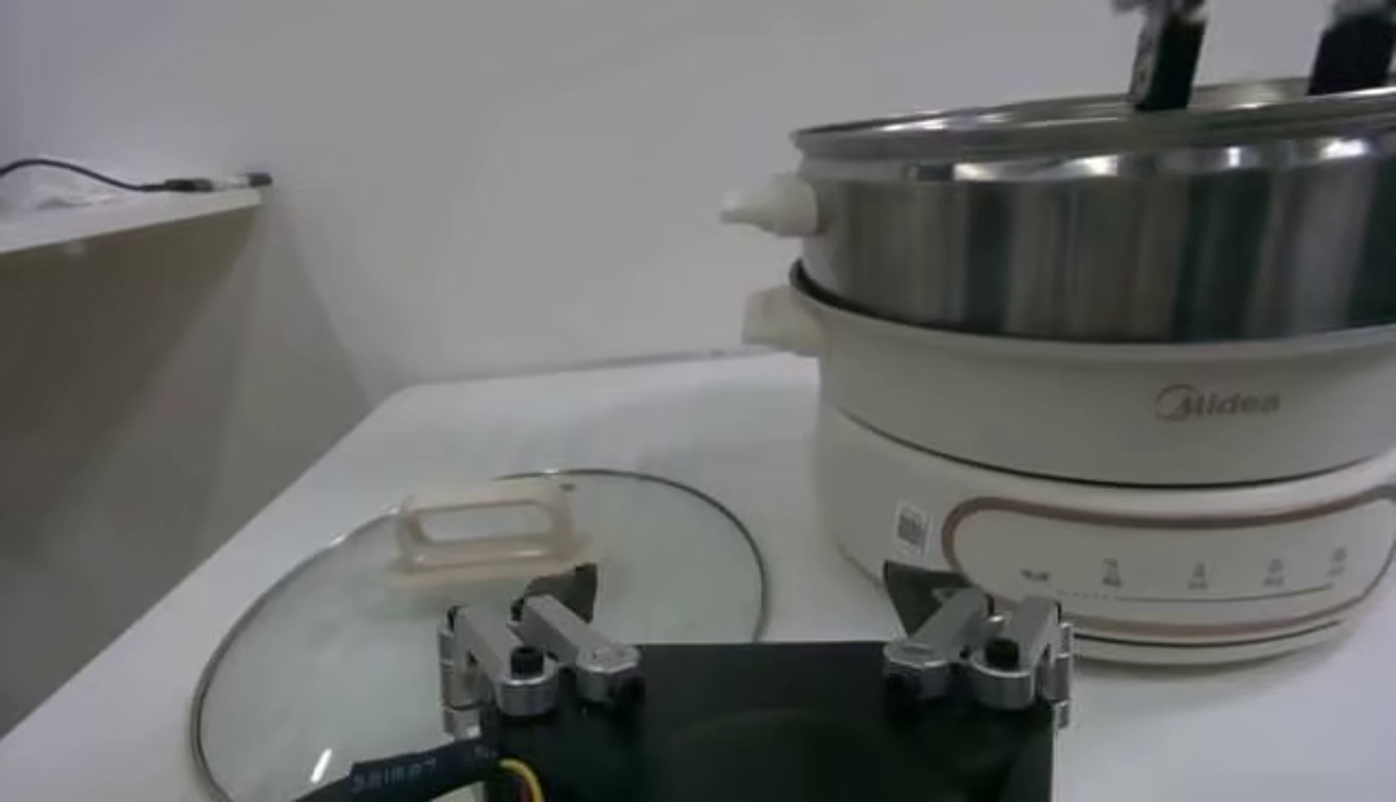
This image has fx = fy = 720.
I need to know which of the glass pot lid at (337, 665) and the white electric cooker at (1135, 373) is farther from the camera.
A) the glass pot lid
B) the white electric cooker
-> A
